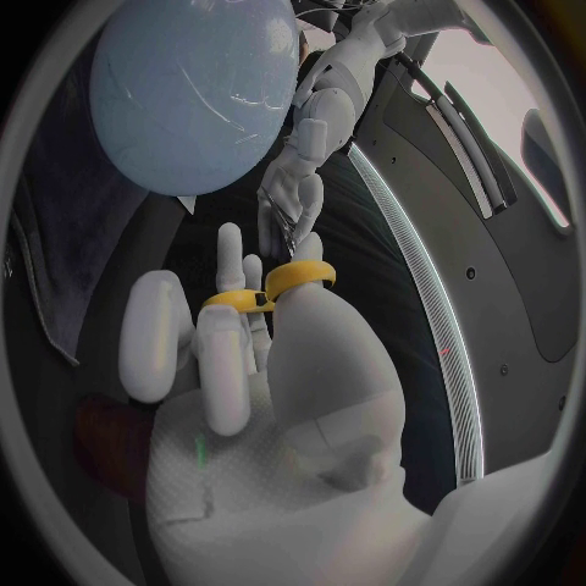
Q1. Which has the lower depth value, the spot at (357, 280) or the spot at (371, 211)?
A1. spot at (357, 280)

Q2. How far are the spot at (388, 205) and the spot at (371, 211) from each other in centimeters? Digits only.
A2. 25.9

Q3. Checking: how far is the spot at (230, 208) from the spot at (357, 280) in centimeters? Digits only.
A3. 81.9

